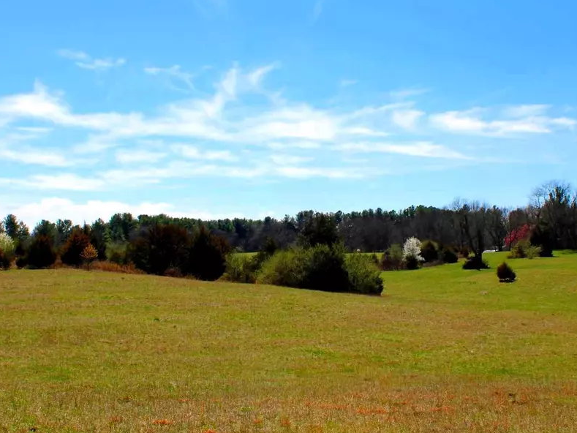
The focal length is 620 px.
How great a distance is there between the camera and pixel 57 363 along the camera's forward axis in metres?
17.6

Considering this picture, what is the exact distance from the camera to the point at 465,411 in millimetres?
10781

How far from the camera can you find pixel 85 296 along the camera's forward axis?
31.7m

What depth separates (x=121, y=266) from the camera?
49561mm

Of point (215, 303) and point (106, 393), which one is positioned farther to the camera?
point (215, 303)

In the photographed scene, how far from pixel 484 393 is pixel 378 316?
53.5 feet

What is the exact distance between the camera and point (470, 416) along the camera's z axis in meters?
10.2

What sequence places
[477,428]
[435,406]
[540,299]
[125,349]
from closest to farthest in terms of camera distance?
[477,428] < [435,406] < [125,349] < [540,299]

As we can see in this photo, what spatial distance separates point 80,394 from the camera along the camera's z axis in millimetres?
13262

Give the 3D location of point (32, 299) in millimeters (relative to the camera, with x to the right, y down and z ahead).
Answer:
(-12111, 3922, 30099)

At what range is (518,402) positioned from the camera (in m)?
12.3

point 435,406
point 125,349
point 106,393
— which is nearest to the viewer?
point 435,406

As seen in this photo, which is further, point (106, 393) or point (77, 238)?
point (77, 238)

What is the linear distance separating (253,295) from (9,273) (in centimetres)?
1985

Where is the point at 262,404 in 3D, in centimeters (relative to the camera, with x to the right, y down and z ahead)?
(-47, 342, 1151)

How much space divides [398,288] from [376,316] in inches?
1137

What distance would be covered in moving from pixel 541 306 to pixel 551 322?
12.9 meters

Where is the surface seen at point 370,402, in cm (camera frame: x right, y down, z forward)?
(157, 356, 1203)

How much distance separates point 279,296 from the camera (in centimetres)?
3575

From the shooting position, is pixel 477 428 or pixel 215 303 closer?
pixel 477 428

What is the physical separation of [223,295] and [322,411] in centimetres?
2471

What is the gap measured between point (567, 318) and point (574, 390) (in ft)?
67.2

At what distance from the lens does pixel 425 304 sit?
128 ft
